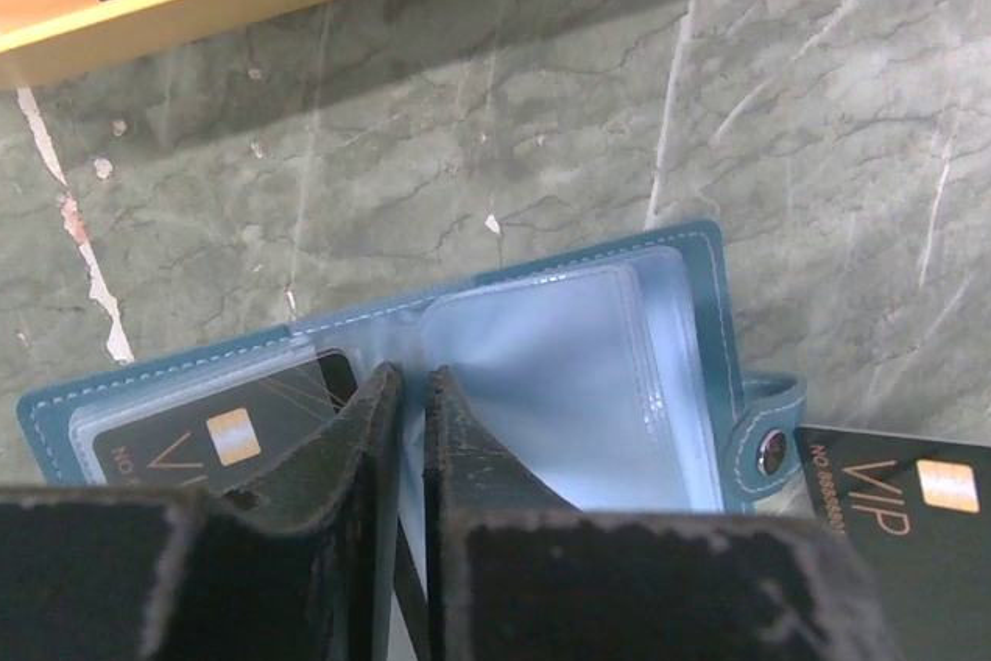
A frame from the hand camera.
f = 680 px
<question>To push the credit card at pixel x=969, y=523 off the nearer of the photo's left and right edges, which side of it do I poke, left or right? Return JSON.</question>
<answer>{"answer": "left"}</answer>
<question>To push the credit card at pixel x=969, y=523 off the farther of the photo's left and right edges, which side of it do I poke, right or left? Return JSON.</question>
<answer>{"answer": "right"}</answer>
